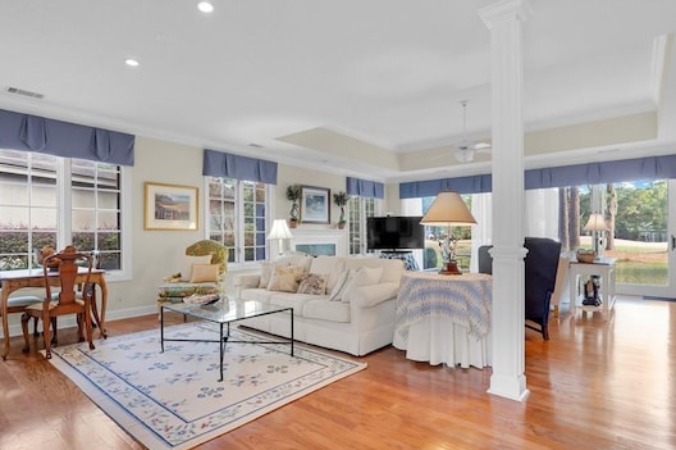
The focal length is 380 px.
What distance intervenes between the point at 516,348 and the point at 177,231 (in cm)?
476

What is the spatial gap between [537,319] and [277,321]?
9.20ft

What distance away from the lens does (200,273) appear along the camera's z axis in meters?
5.01

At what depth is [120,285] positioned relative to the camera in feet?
16.2

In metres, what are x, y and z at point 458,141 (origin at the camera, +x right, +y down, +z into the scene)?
(2.21, -1.53, 7.13)

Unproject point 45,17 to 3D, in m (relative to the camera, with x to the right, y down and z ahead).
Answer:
(-2.08, -1.47, 2.60)

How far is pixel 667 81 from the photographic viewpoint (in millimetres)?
3921

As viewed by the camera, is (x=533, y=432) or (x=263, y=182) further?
(x=263, y=182)

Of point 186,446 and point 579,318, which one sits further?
point 579,318

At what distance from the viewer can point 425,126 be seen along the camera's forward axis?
246 inches

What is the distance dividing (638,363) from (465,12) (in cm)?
324

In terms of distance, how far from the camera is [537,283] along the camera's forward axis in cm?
412

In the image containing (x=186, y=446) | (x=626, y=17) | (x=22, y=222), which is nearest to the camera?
(x=186, y=446)

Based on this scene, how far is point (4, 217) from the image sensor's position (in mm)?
4126

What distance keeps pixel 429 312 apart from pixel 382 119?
11.0 feet

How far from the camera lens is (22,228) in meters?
4.26

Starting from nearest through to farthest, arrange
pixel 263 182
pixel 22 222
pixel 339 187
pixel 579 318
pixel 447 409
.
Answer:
1. pixel 447 409
2. pixel 22 222
3. pixel 579 318
4. pixel 263 182
5. pixel 339 187

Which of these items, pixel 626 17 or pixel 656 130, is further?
pixel 656 130

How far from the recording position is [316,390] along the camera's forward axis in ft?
9.00

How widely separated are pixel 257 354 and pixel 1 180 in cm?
361

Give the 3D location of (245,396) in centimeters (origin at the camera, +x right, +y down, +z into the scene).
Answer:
(-66, 122, 261)

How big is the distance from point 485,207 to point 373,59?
18.8ft

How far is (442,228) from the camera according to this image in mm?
9425
